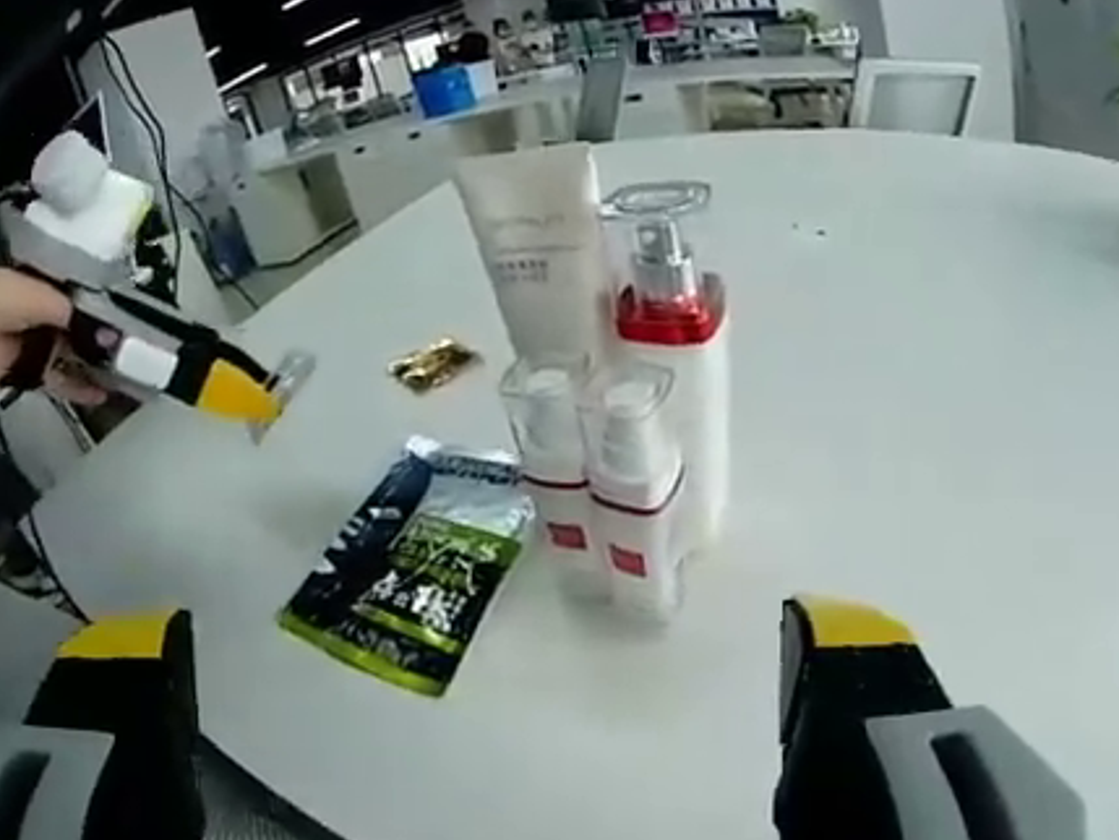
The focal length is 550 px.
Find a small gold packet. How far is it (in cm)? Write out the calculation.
Pixel: (434, 363)
Edges: (399, 380), (468, 349)
Apparent span = √((468 − 399)² + (380 − 349)²) = 76 px
Real span ≈ 6.4 cm
Distance from the camera = focal length × real span / apparent span = 550 × 6.4 / 76 = 46.3 cm
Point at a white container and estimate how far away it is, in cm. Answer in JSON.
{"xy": [632, 460], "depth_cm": 16.6}
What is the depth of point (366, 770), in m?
0.182
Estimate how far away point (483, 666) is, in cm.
21.8
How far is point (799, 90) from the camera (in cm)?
299.8
